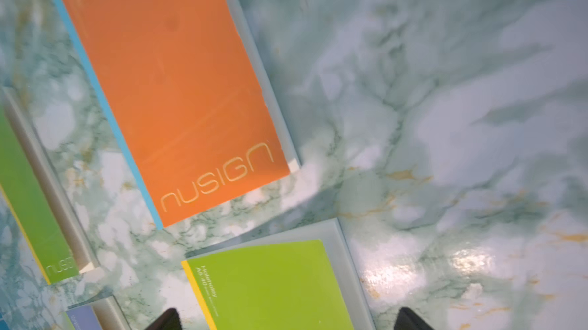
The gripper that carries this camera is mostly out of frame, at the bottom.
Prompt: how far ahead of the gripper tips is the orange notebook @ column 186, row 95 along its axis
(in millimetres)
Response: 99mm

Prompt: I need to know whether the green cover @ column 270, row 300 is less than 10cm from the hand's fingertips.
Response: yep

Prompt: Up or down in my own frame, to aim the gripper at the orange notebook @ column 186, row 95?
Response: up

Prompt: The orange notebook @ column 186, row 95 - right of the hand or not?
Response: nope

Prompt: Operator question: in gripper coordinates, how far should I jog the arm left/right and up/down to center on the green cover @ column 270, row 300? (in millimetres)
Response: left: 7mm, then down: 53mm

